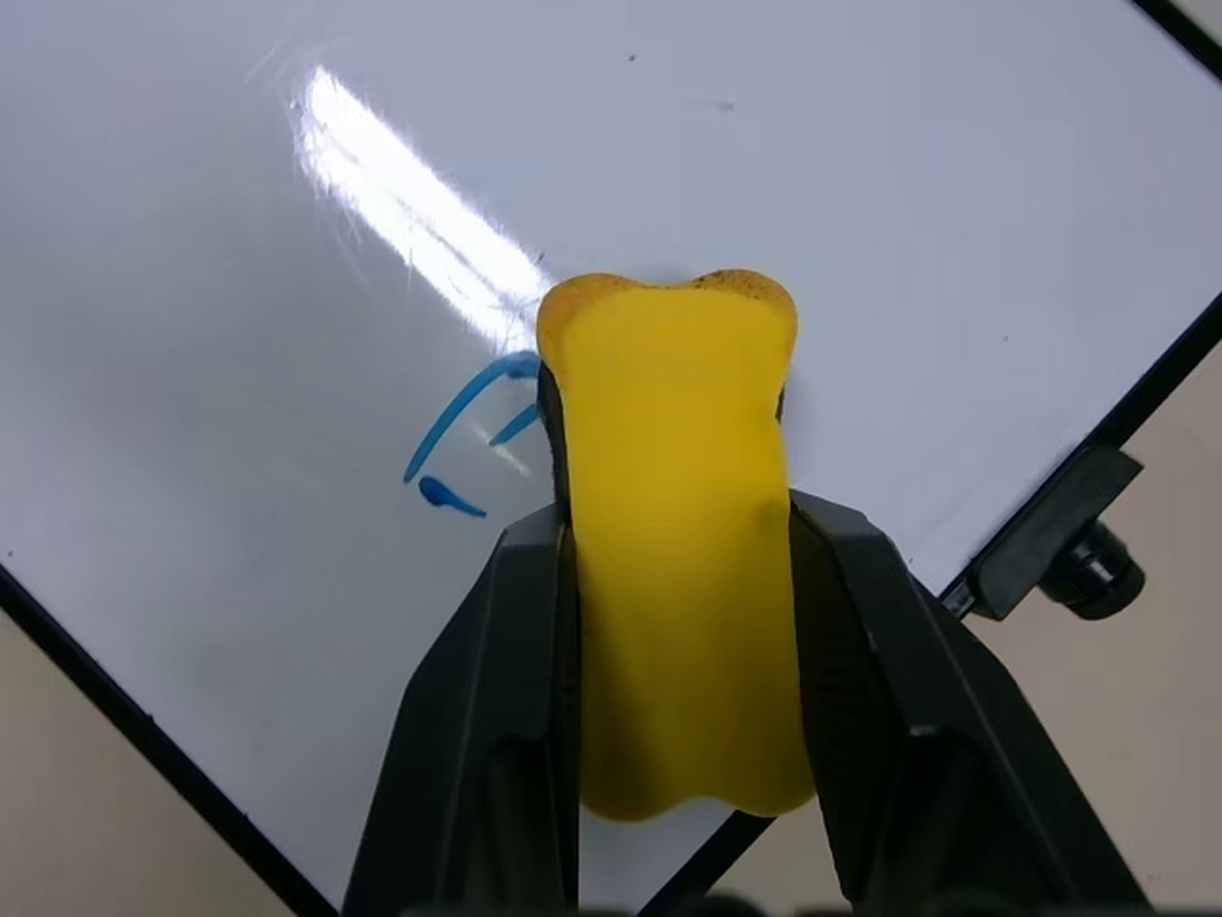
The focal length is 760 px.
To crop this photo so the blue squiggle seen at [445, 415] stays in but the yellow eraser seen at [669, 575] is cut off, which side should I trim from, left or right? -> right
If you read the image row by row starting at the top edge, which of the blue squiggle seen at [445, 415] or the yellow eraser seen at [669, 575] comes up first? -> the blue squiggle
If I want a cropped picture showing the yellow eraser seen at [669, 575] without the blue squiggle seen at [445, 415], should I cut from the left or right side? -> left
